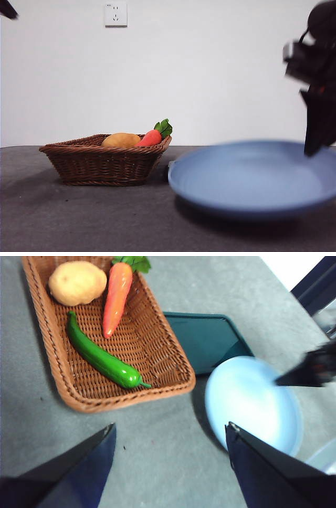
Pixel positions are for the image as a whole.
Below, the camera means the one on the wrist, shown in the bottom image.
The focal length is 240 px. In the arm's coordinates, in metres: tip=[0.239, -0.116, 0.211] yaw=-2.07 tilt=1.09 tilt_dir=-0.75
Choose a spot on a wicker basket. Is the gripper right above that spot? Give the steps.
Wicker basket: at (126, 396)
Where the gripper would land: (98, 504)
Error right in the picture ≈ 0.000 m
Error up in the picture ≈ 0.104 m
Picture right, in the arm's axes = (cos(yaw), sin(yaw)) = (cos(-2.07), sin(-2.07)) = (-0.479, -0.878)
Picture up, in the arm's axes = (-sin(yaw), cos(yaw)) = (0.878, -0.479)
Move = error right × picture right + error up × picture up = 0.000 × (-0.479, -0.878) + 0.104 × (0.878, -0.479) = (0.091, -0.050) m
New position = tip + move = (0.239, -0.116) + (0.091, -0.050) = (0.330, -0.166) m
Distance to move = √(0.091² + (-0.050)²) = 0.104 m
Lined up (within 0.02 m)? 0.104 ≥ 0.02, so no
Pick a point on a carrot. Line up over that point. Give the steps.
Carrot: at (116, 295)
Where the gripper would land: (98, 504)
Error right in the picture ≈ -0.039 m, after correcting for the viewing angle (in raw pixels, the point is right of the landing spot)
Error up in the picture ≈ 0.297 m
Picture right, in the arm's axes = (cos(yaw), sin(yaw)) = (cos(-2.07), sin(-2.07)) = (-0.479, -0.878)
Picture up, in the arm's axes = (-sin(yaw), cos(yaw)) = (0.878, -0.479)
Move = error right × picture right + error up × picture up = -0.039 × (-0.479, -0.878) + 0.297 × (0.878, -0.479) = (0.279, -0.108) m
New position = tip + move = (0.239, -0.116) + (0.279, -0.108) = (0.518, -0.224) m
Distance to move = √(0.279² + (-0.108)²) = 0.299 m
Lined up already (within 0.02 m)? 0.299 ≥ 0.02, so no
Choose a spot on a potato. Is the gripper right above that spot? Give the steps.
Potato: at (77, 282)
Where the gripper would land: (98, 504)
Error right in the picture ≈ -0.099 m
Error up in the picture ≈ 0.279 m
Picture right, in the arm's axes = (cos(yaw), sin(yaw)) = (cos(-2.07), sin(-2.07)) = (-0.479, -0.878)
Picture up, in the arm's axes = (-sin(yaw), cos(yaw)) = (0.878, -0.479)
Move = error right × picture right + error up × picture up = -0.099 × (-0.479, -0.878) + 0.279 × (0.878, -0.479) = (0.292, -0.047) m
New position = tip + move = (0.239, -0.116) + (0.292, -0.047) = (0.531, -0.163) m
Distance to move = √(0.292² + (-0.047)²) = 0.296 m
Lined up (within 0.02 m)? 0.296 ≥ 0.02, so no
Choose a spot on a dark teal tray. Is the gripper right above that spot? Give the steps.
Dark teal tray: at (205, 340)
Where the gripper would land: (98, 504)
Error right in the picture ≈ 0.171 m
Error up in the picture ≈ 0.345 m
Picture right, in the arm's axes = (cos(yaw), sin(yaw)) = (cos(-2.07), sin(-2.07)) = (-0.479, -0.878)
Picture up, in the arm's axes = (-sin(yaw), cos(yaw)) = (0.878, -0.479)
Move = error right × picture right + error up × picture up = 0.171 × (-0.479, -0.878) + 0.345 × (0.878, -0.479) = (0.221, -0.315) m
New position = tip + move = (0.239, -0.116) + (0.221, -0.315) = (0.460, -0.431) m
Distance to move = √(0.221² + (-0.315)²) = 0.385 m
Lined up (within 0.02 m)? 0.385 ≥ 0.02, so no
